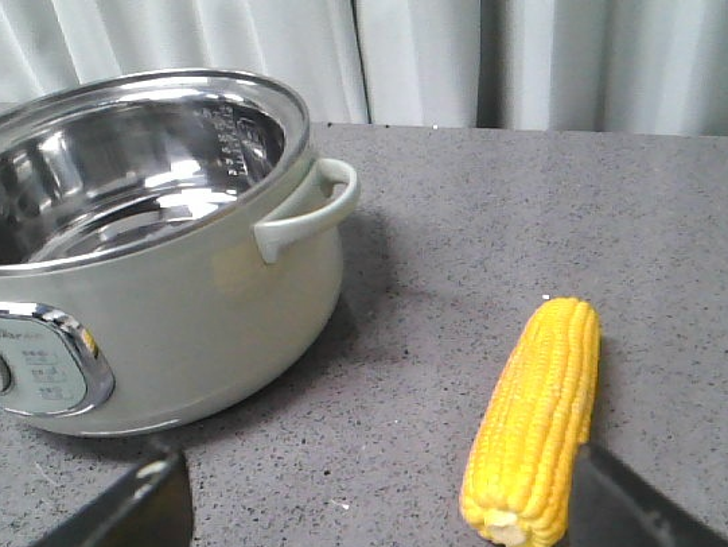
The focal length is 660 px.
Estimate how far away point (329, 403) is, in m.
0.396
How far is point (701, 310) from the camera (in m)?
0.421
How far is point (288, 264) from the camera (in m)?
0.358
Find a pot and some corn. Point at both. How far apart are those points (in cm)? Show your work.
Pot: pixel (143, 255), depth ≈ 30.5 cm
Corn: pixel (514, 497), depth ≈ 28.5 cm
Offset in the image plane ≈ 19.8 cm
Depth offset = 30.5 - 28.5 = 2.0 cm
Straight-line distance = √(offset in the image plane² + depth offset²) = √(19.8² + 2.0²) = 19.9 cm
